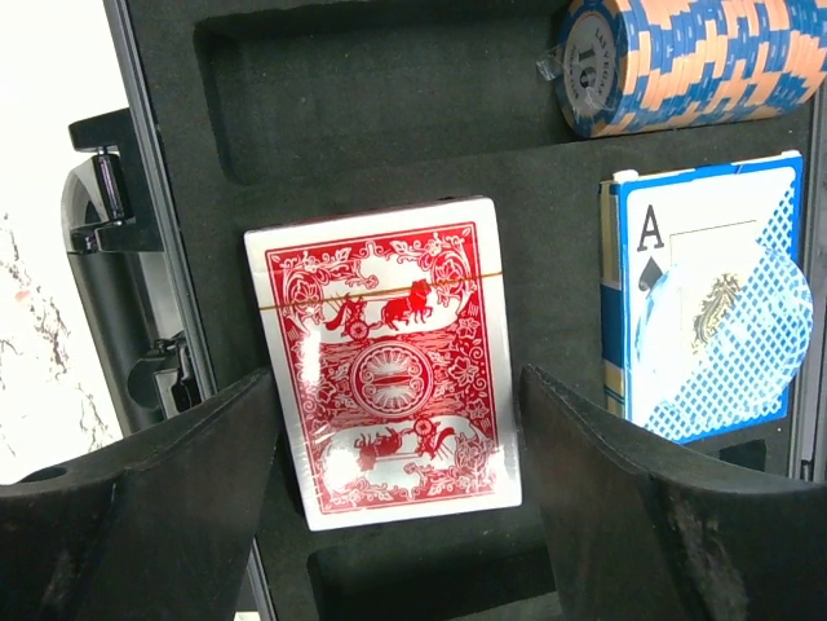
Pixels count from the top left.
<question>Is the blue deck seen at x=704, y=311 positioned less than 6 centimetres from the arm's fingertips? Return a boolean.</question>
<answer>False</answer>
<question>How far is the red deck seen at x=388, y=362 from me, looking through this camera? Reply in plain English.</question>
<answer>The red deck seen at x=388, y=362 sits about 14.2 centimetres away.</answer>
